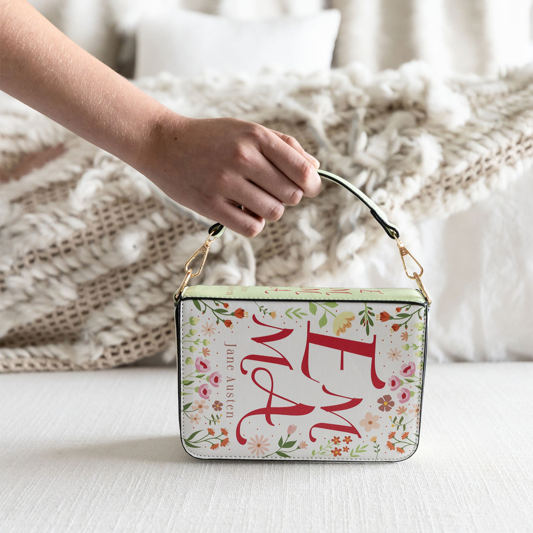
Physically, the white pillow at (x=234, y=43) is about 0.42 metres in length.
